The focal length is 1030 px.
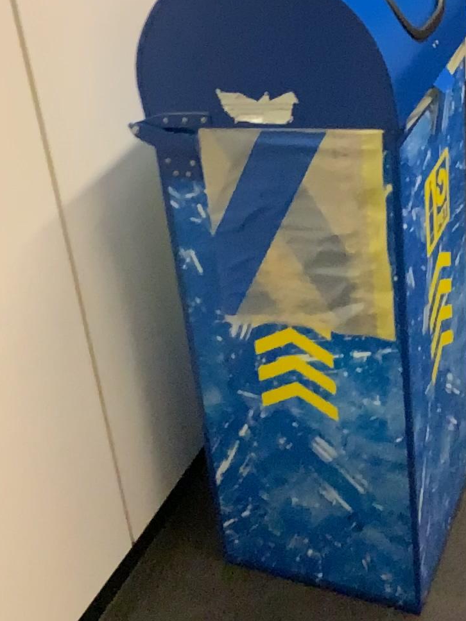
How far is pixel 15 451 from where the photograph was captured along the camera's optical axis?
1519 mm

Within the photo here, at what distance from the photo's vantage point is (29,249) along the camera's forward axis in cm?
147

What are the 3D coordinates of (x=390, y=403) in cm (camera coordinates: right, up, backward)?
(24, -14, -159)

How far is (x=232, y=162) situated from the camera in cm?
141

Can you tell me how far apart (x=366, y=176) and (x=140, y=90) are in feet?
1.10

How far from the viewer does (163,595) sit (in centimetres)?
185

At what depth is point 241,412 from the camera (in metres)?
1.68

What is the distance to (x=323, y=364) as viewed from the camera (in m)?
1.54

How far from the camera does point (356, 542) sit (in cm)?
174

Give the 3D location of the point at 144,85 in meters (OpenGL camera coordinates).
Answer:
(-0.12, 0.31, -1.39)

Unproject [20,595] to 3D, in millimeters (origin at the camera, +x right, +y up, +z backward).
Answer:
(-312, -416, -1593)

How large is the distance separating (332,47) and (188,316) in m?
0.55

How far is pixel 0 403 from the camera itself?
57.9 inches

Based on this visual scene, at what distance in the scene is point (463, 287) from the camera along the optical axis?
190 cm
